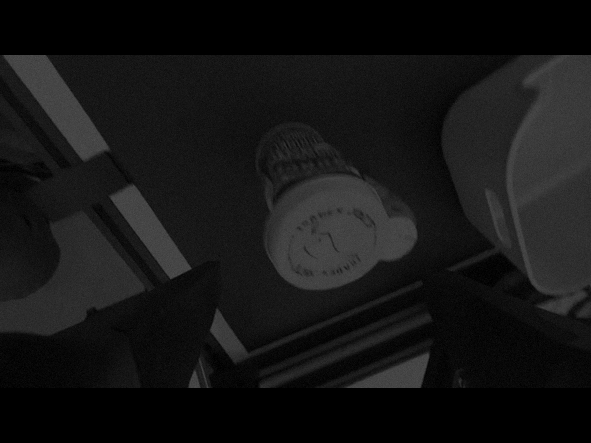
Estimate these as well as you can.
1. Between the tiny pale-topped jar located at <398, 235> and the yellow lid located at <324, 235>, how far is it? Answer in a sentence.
The Euclidean distance from the yellow lid located at <324, 235> to the tiny pale-topped jar located at <398, 235> measures 8.1 cm.
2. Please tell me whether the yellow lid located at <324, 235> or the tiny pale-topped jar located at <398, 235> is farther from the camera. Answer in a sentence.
For the yellow lid located at <324, 235> versus the tiny pale-topped jar located at <398, 235>, the deeper object is the tiny pale-topped jar.
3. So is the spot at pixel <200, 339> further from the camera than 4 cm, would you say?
Yes.
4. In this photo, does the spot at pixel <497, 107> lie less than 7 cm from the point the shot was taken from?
No.
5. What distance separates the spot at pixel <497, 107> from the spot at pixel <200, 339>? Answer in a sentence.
The real-world distance between the spot at pixel <497, 107> and the spot at pixel <200, 339> is approximately 17.9 cm.
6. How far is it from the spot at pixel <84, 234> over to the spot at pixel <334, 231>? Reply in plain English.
Straight-line distance, the spot at pixel <84, 234> to the spot at pixel <334, 231>: 115.2 cm.
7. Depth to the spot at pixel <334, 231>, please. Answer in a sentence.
The distance between the camera and the spot at pixel <334, 231> comes out to 11.5 cm.
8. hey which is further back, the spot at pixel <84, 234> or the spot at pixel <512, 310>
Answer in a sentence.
Of the spot at pixel <84, 234> and the spot at pixel <512, 310>, the more remote from the camera is the spot at pixel <84, 234>.
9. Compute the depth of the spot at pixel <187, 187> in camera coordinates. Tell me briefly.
The spot at pixel <187, 187> sits 20.0 cm from the camera.
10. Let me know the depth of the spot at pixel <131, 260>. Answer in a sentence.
Seen from the camera, the spot at pixel <131, 260> lies at a depth of 21.6 cm.
